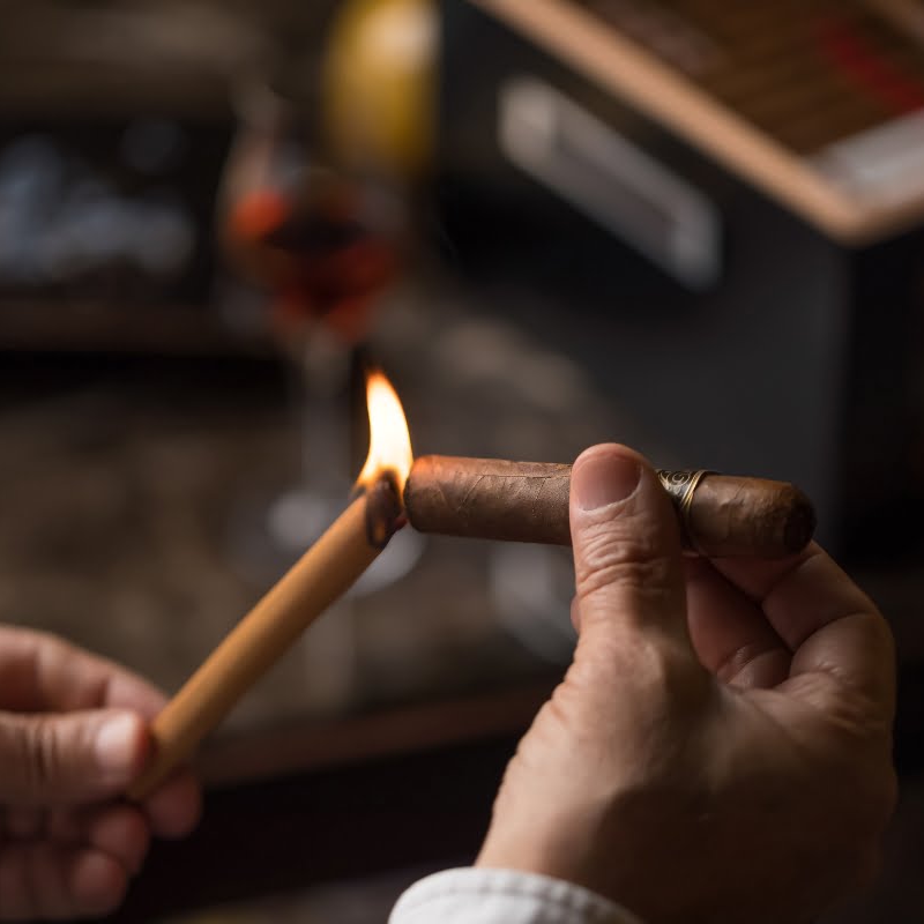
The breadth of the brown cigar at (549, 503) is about 0.016 meters.
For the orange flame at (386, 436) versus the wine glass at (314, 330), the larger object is the wine glass.
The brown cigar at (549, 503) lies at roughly 0.472 meters from the camera.
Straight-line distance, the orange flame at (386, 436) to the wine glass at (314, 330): 0.342 meters.
